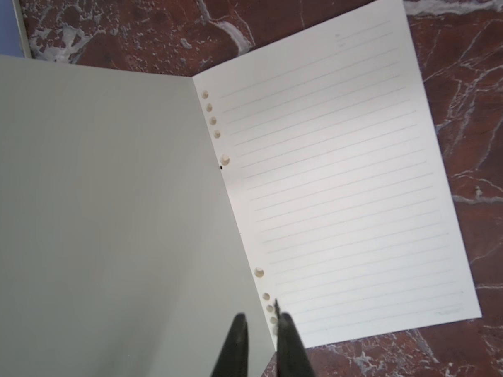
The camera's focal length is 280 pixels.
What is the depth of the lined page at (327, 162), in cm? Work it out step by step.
Physical span ≈ 21.5 cm
Opposite edges: (296, 34), (371, 335)
Span in the image = √((371 − 296)² + (335 − 34)²) = 310 px
Depth = focal length × physical span / span in the image = 280 × 21.5 / 310 = 19.4 cm
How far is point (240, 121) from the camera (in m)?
0.21
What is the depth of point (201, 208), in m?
0.18
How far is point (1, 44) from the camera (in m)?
0.24
